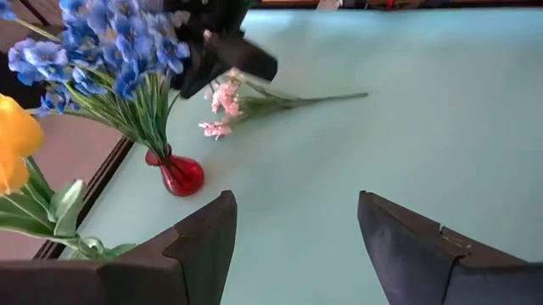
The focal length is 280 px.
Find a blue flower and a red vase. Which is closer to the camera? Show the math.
Blue flower: pixel (172, 50), depth: about 26.0 cm
Red vase: pixel (181, 170), depth: about 44.2 cm
Compare the depths: 26.0 < 44.2
Closer to the camera: blue flower
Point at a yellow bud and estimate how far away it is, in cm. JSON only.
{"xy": [21, 132], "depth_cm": 18.3}
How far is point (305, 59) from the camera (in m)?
0.59
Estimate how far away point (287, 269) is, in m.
0.38
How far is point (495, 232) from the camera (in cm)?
34.4
